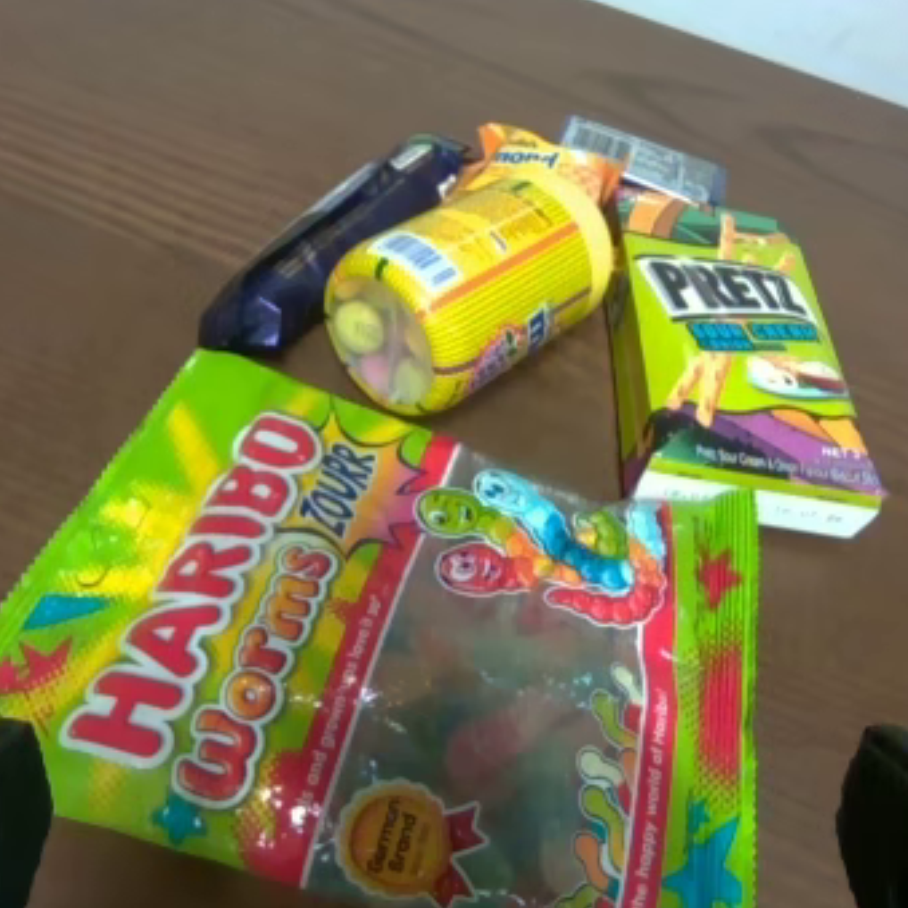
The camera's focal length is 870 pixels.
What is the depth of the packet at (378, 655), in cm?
21.6
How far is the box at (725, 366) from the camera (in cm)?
30.4
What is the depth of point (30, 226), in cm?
31.1
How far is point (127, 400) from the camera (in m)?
0.270
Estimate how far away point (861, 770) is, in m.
0.093
